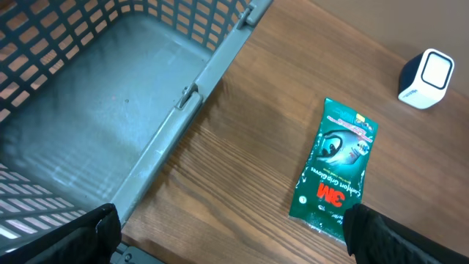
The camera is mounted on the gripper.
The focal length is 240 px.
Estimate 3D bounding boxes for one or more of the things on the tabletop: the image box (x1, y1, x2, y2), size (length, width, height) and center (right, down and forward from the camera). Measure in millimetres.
1. green glove package: [289, 98, 378, 241]; [274, 130, 26]; [211, 69, 493] mm

